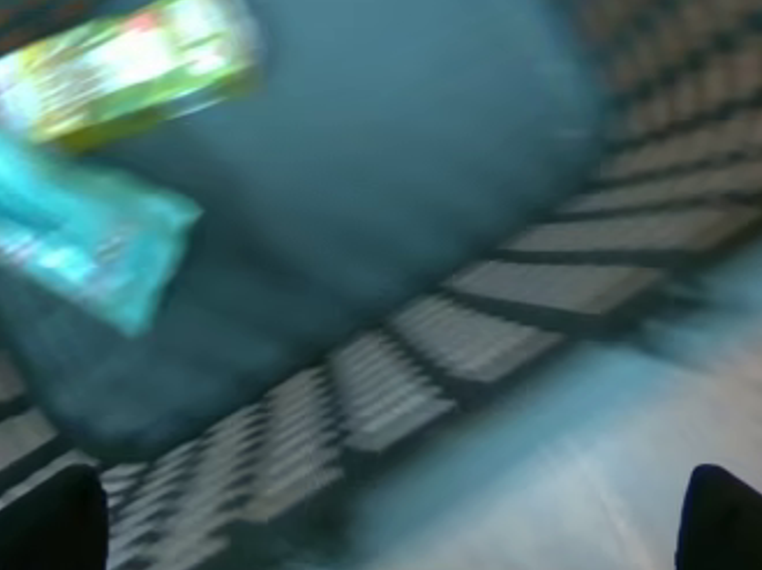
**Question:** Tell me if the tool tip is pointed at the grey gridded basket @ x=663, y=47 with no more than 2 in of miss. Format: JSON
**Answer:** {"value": false}

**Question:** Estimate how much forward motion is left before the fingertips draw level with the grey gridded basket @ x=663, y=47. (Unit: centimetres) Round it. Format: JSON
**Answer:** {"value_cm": 30}

